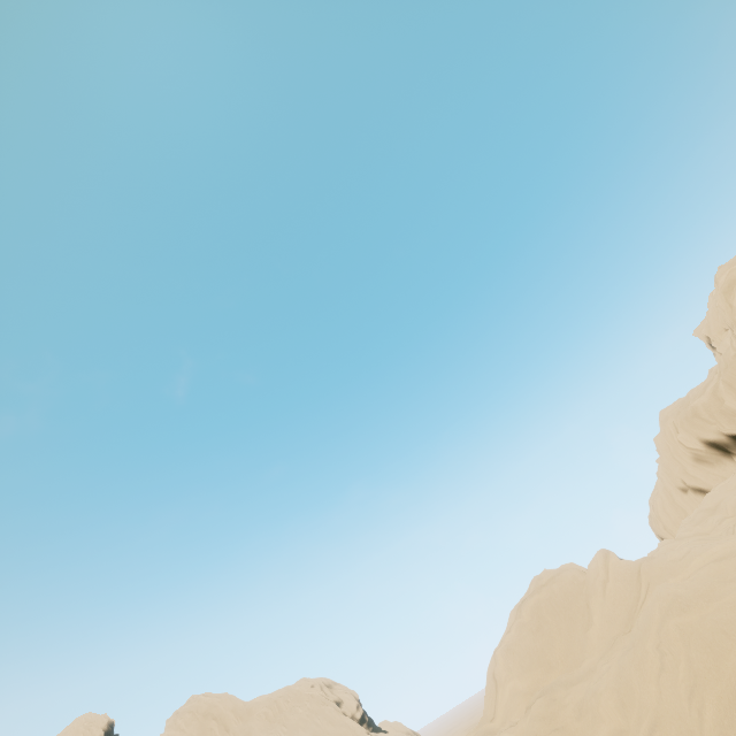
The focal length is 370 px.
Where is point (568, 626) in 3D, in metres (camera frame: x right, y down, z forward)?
(9.38, 12.07, 17.20)

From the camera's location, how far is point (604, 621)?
51.6ft

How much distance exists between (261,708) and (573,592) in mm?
70762

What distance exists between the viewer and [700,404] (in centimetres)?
2492

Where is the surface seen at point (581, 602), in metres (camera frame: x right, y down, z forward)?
(10.01, 10.98, 17.27)

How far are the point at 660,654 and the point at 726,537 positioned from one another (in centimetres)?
838

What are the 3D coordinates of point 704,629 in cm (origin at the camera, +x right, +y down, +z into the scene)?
(997, 775, 1091)

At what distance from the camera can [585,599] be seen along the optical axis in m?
17.0

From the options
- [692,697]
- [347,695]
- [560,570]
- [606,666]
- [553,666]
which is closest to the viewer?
[692,697]

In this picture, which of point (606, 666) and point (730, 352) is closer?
point (606, 666)

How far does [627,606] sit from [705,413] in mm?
16564

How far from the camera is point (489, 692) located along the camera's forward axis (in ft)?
61.0

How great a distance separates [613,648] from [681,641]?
4.22m

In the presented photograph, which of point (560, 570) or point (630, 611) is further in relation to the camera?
point (560, 570)

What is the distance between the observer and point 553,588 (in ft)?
60.2

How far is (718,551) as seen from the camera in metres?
13.3

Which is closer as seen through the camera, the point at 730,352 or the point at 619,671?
the point at 619,671

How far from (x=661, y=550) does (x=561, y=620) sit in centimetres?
684

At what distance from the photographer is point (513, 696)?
17.1 metres

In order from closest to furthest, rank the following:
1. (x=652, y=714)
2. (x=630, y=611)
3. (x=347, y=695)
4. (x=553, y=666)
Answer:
1. (x=652, y=714)
2. (x=630, y=611)
3. (x=553, y=666)
4. (x=347, y=695)

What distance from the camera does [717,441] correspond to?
24.6 m

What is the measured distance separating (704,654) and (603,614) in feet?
18.8

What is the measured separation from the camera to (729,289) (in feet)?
72.5
